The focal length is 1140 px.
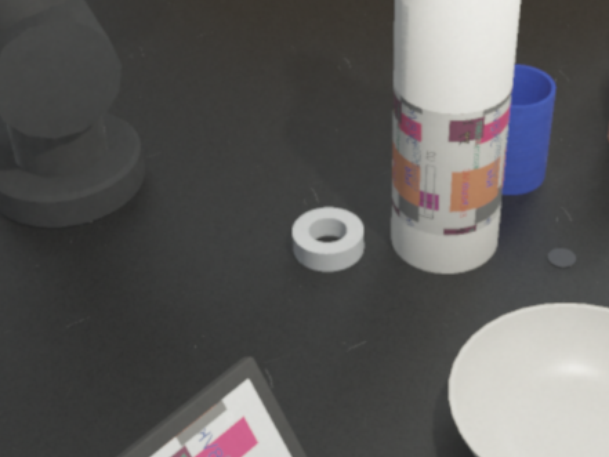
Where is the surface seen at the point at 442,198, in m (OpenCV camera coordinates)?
(0.105, -0.023, 0.866)

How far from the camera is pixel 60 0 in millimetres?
896

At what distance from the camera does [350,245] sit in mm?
917

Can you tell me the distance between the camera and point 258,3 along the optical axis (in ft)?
4.141

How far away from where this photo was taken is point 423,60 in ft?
2.611

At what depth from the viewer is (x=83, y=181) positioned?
96.8 cm

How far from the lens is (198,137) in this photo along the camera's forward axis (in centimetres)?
107.2

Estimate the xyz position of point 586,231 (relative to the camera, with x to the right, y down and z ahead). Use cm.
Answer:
(23.6, 0.2, 94.7)

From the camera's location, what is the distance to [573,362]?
0.820 metres

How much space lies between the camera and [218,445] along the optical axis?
1.995ft

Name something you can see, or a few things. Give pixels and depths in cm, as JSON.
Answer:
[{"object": "bowl", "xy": [583, 406], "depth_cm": 79.7}]
